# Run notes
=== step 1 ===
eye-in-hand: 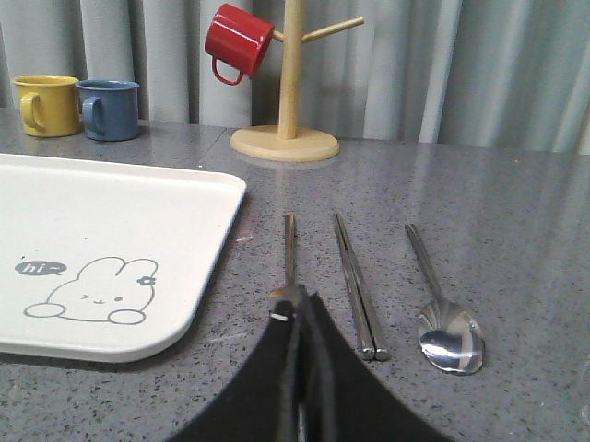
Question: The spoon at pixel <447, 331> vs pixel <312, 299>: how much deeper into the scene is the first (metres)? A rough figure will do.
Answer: ~0.15 m

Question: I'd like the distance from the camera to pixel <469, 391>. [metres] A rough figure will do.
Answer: ~0.23 m

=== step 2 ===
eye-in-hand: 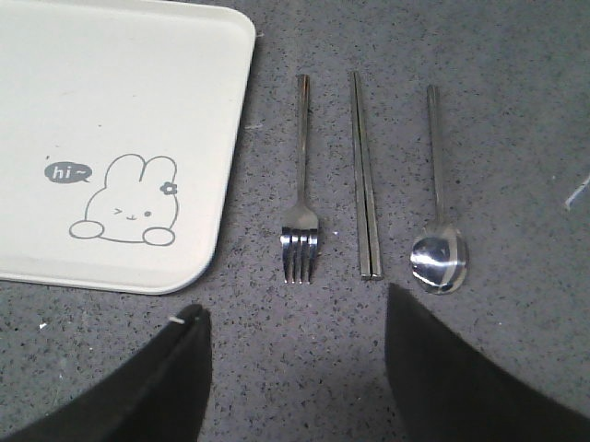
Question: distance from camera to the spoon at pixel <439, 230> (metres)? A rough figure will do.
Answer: ~0.31 m

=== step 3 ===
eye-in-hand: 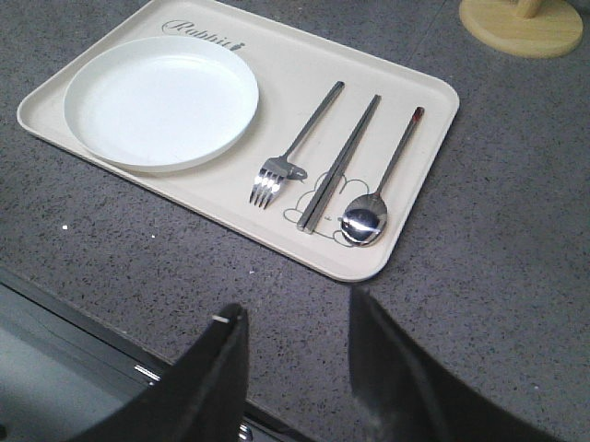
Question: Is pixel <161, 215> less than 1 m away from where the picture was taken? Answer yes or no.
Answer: Yes

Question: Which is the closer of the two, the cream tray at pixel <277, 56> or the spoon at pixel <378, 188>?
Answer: The spoon

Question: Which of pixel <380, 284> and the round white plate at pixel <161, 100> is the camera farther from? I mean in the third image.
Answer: The round white plate at pixel <161, 100>

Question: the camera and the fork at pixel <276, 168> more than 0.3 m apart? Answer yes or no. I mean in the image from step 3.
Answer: Yes

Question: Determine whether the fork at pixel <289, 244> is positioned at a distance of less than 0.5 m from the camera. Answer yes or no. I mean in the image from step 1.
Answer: Yes

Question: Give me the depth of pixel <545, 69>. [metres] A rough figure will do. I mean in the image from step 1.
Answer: ~0.66 m

